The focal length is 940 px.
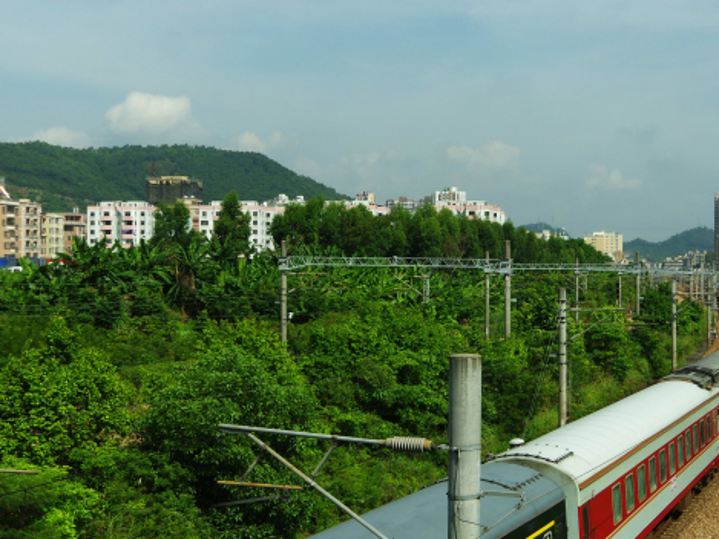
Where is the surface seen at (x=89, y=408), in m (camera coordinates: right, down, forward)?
(-4.81, 2.52, 17.69)

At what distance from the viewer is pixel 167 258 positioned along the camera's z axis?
40.3 m

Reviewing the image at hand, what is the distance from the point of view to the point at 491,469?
477 inches

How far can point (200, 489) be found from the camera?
17475mm

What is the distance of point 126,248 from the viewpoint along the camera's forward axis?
41748 mm

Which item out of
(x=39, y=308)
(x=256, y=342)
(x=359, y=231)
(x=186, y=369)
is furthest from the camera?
(x=359, y=231)

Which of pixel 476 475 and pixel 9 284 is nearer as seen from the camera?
pixel 476 475

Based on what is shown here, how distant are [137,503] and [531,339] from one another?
23.5 m

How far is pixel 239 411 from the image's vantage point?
1779 cm

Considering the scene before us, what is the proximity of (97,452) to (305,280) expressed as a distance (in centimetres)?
2851

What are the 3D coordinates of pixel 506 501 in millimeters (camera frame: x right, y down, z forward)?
(1745, 2753, 10996)

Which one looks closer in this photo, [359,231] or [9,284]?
[9,284]

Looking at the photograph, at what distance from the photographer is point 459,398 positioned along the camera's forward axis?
22.5ft

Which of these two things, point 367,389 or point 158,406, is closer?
point 158,406

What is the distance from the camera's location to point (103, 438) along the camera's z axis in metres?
17.9

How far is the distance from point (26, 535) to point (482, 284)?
40232mm

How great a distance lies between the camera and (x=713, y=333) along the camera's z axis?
5776cm

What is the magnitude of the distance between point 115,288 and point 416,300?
14656mm

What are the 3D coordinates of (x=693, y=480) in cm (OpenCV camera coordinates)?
(694, 439, 1888)

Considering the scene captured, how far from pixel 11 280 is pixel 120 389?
77.4ft

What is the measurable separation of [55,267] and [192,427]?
21909 mm

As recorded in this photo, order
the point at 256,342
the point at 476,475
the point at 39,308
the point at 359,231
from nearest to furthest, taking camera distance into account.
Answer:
the point at 476,475
the point at 256,342
the point at 39,308
the point at 359,231

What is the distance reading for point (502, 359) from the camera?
29.4 metres
